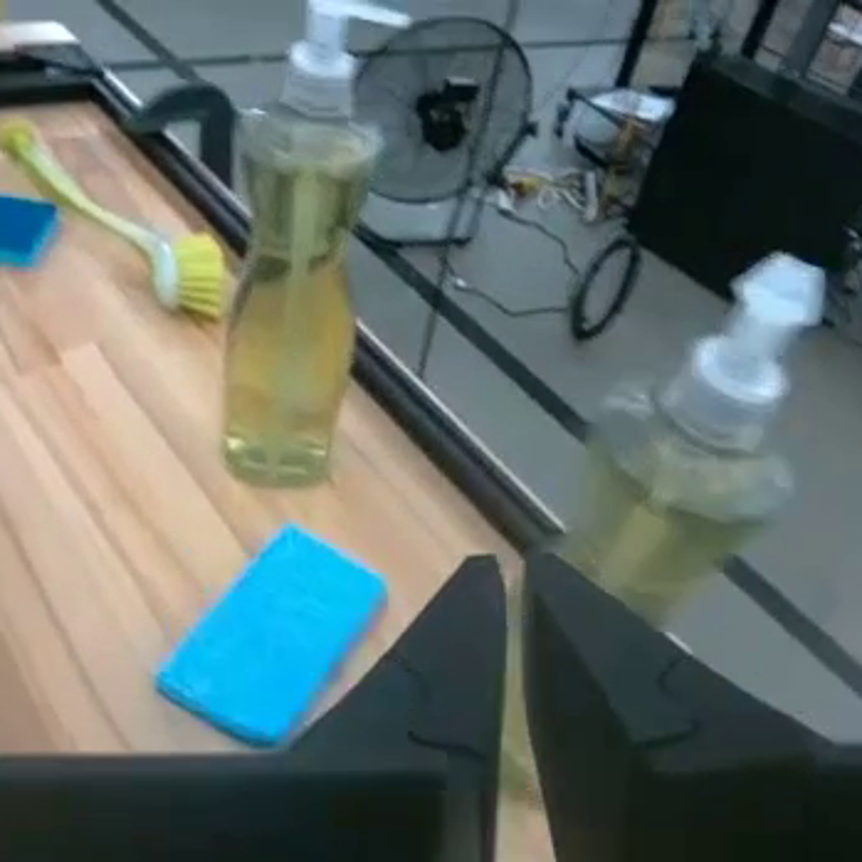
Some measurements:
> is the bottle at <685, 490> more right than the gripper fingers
Yes.
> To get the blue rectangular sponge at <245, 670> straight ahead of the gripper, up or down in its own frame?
down
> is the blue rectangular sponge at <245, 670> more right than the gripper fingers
No.
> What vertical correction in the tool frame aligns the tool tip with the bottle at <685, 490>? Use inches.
1.4 down
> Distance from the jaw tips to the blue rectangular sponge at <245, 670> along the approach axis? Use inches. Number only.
7.9
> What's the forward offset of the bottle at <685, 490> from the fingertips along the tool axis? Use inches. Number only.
4.4
